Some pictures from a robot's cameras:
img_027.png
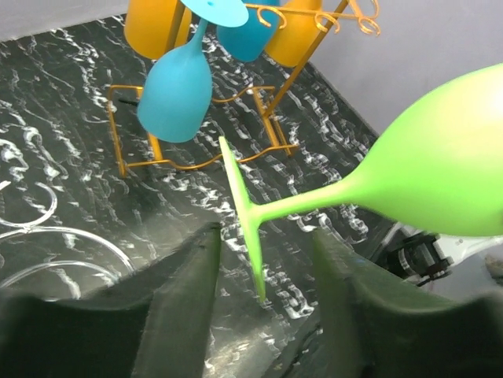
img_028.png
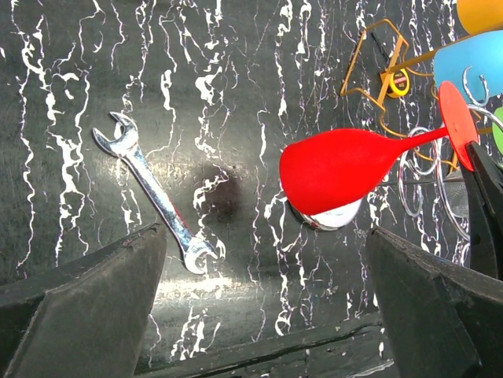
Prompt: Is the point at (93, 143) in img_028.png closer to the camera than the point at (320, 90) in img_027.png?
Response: yes

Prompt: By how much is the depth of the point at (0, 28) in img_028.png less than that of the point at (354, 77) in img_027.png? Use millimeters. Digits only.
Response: 489

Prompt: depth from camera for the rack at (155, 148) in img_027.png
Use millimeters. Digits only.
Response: 566

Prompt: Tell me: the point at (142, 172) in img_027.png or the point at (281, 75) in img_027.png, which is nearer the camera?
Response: point at (142, 172) in img_027.png

